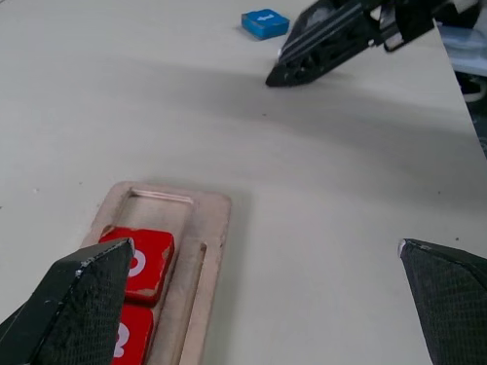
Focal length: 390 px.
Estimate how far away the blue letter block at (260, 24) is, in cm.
31.4
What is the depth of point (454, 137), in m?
0.237
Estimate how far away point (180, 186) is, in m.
0.189
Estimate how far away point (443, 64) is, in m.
0.300
